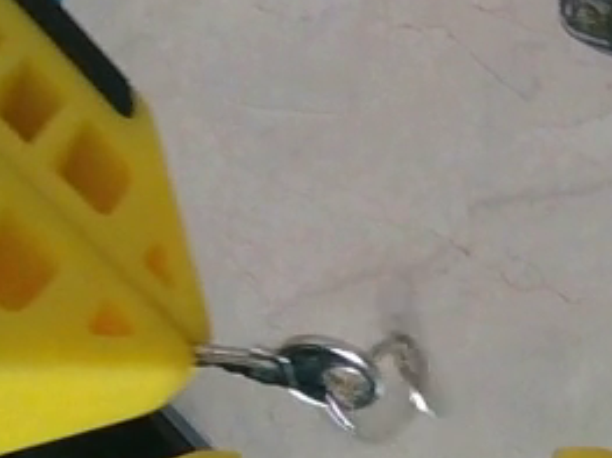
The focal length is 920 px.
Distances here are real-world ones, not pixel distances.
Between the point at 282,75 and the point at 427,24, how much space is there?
0.098m

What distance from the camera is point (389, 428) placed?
39.3cm

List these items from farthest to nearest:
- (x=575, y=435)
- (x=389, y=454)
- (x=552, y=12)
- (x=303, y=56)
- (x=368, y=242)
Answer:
(x=303, y=56) → (x=368, y=242) → (x=389, y=454) → (x=552, y=12) → (x=575, y=435)

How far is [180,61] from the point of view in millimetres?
550

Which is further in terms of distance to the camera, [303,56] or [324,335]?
[303,56]

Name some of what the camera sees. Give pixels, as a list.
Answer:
- small metal key [322, 370]

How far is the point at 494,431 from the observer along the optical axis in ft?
1.161

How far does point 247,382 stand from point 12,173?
1.185 feet

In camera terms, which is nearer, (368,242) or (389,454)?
(389,454)

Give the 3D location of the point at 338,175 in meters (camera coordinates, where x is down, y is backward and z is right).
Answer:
(-0.026, -0.437, 0.016)

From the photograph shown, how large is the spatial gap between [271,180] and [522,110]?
0.153 meters

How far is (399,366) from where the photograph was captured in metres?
0.393

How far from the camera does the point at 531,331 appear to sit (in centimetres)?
34.8

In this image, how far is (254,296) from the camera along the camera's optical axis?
46.8 cm

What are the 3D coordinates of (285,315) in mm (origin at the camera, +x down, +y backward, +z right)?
(41, -450, -9)

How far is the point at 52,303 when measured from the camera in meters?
0.110

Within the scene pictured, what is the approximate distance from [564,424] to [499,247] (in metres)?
0.073

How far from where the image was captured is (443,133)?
1.286 ft
